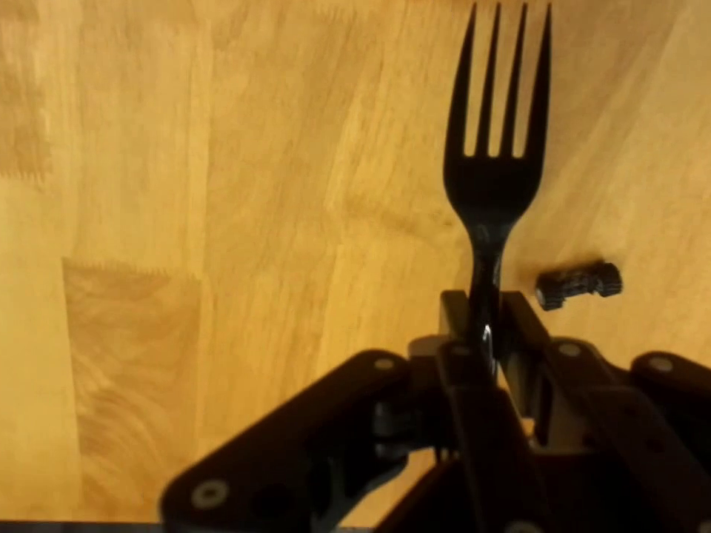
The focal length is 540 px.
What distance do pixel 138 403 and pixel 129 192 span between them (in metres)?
0.15

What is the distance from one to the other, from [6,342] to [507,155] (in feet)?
1.06

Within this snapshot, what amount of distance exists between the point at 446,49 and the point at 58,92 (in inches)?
7.53

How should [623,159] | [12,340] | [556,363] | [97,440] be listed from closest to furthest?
[556,363] → [623,159] → [12,340] → [97,440]

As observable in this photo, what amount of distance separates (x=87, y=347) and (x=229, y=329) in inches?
3.43

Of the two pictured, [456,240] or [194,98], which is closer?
[194,98]

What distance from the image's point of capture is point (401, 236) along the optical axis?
0.32 meters

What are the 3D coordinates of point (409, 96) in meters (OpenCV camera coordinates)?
(0.029, -0.089, 0.284)

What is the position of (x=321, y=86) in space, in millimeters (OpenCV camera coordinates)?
(-17, -91, 279)

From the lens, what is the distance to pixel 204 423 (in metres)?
0.38

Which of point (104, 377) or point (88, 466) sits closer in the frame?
point (104, 377)

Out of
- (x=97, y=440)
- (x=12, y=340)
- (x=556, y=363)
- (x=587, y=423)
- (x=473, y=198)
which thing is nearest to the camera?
(x=587, y=423)

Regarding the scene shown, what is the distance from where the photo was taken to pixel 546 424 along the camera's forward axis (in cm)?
12.7

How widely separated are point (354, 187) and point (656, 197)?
183 millimetres

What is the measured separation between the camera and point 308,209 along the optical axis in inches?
12.20

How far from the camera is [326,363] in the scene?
14.29 inches

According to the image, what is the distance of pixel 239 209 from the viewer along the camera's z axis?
30.7 centimetres

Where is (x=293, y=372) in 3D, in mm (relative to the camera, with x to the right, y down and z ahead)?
(-41, 71, 365)

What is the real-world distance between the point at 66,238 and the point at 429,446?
26.1 centimetres

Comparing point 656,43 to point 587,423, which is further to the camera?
point 656,43

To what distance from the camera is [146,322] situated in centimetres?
33.8

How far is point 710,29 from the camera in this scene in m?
0.28

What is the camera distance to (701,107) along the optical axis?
296 millimetres
